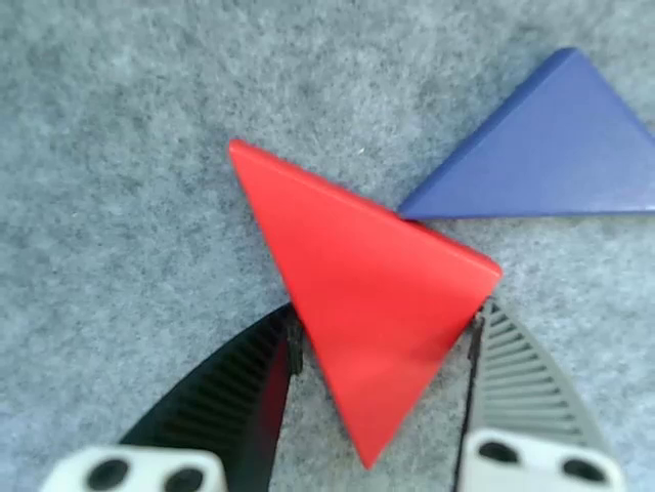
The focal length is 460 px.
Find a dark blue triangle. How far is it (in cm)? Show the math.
Position in the image: (543, 154)
Edge pixels: (523, 82), (527, 216)
Apparent size = sqrt((527 - 523)^2 + (216 - 82)^2) = 134 px
True size ≈ 2.8 cm
Distance = focal length * true size / apparent size = 460 * 2.8 / 134 = 9.6 cm
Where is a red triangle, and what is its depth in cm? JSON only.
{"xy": [359, 277], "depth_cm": 10.9}
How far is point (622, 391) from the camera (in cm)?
12.6
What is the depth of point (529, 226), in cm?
11.0
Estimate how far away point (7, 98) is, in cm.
10.5
